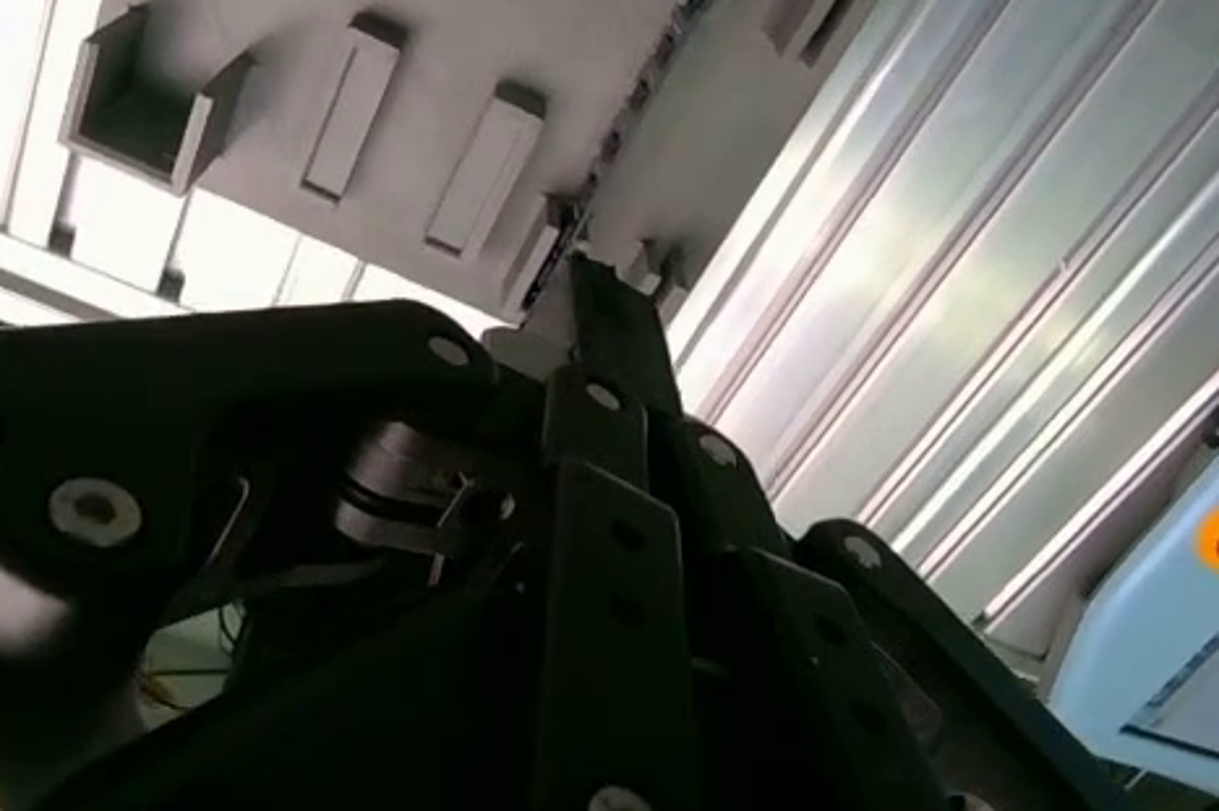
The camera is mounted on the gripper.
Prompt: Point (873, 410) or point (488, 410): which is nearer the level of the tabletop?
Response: point (873, 410)

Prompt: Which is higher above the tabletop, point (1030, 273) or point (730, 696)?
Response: point (730, 696)

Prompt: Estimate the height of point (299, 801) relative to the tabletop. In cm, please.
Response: 28.6 cm

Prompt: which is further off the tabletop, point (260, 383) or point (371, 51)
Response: point (260, 383)

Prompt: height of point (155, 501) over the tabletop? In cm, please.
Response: 26.6 cm

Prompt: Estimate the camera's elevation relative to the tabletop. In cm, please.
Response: 32.7 cm

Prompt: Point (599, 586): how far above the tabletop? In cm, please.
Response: 26.2 cm

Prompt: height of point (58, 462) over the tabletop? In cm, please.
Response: 26.6 cm

